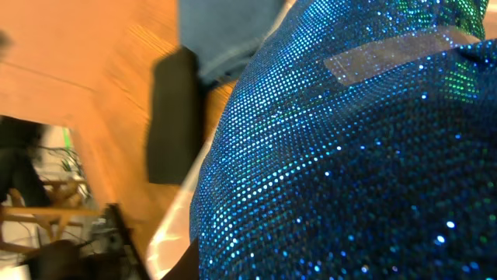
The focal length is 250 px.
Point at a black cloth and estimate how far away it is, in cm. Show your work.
Pixel: (176, 129)
Opposite edges: (170, 183), (183, 47)
Size in pixels = √((183 - 170)² + (183 - 47)²) = 137 px
Real size ≈ 23.9 cm
Distance from the camera = focal length · real size / size in pixels = 250 · 23.9 / 137 = 43.6 cm
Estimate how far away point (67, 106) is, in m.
0.83
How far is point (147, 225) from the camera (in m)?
0.50
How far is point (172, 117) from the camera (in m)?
0.45
